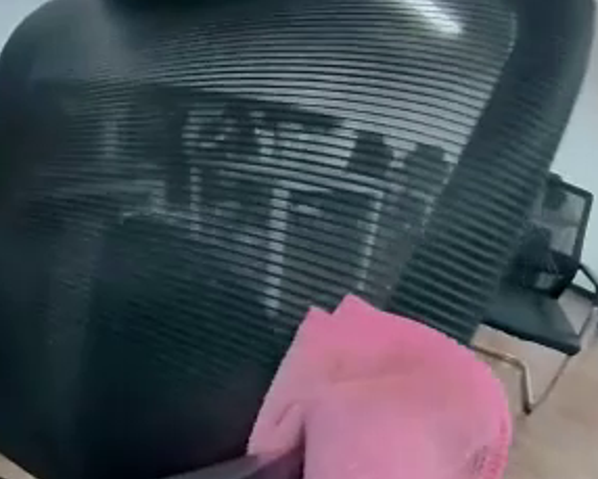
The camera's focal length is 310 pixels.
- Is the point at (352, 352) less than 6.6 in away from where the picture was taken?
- Yes.
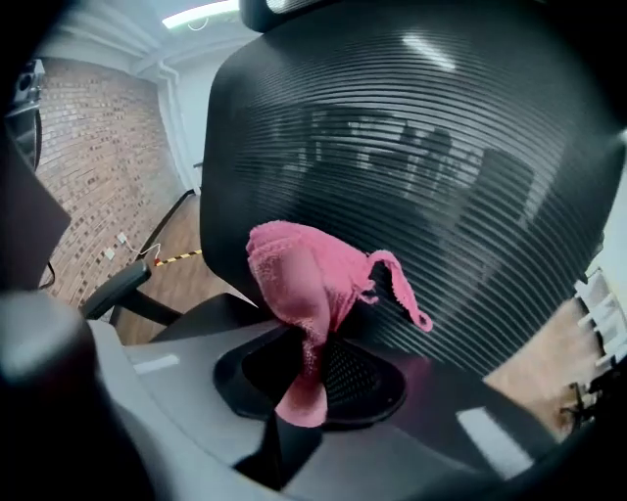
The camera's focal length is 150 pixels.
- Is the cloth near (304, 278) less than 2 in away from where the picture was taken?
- No.
